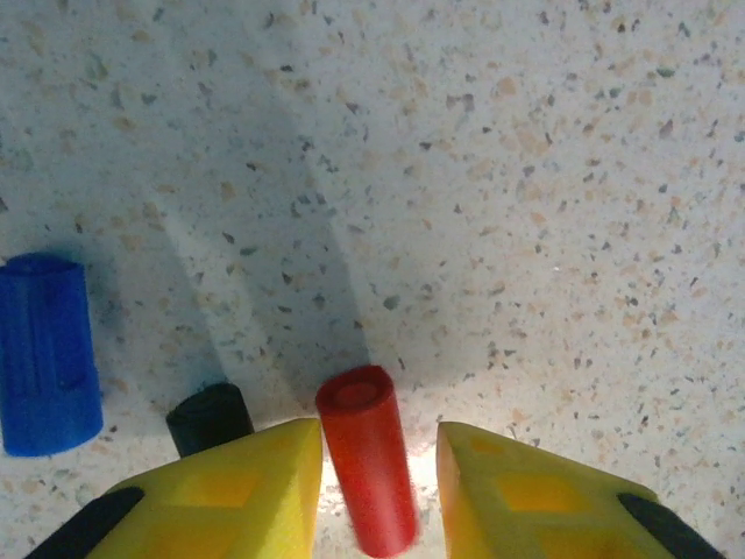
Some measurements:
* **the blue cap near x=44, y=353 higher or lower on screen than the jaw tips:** Higher.
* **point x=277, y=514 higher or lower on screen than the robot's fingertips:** Lower.
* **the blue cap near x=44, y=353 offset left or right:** 5.8cm left.
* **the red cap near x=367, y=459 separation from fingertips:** 0.4cm.
